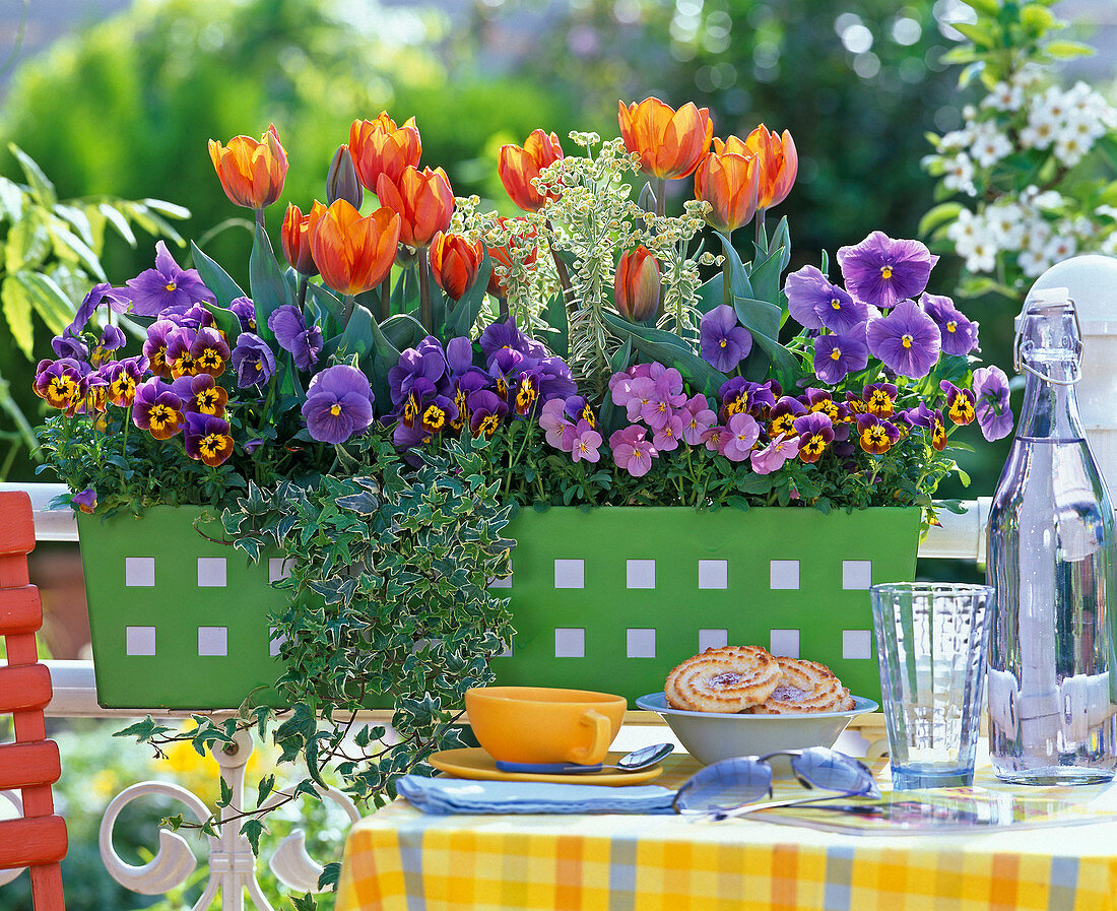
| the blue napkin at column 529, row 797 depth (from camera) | 116.2 centimeters. |
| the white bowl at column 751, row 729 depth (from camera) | 127.4 centimeters. |
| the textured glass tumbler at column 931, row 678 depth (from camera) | 122.3 centimeters. |
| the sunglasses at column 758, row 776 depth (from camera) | 116.8 centimeters. |
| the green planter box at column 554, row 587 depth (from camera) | 146.6 centimeters. |
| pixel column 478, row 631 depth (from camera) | 141.2 centimeters. |
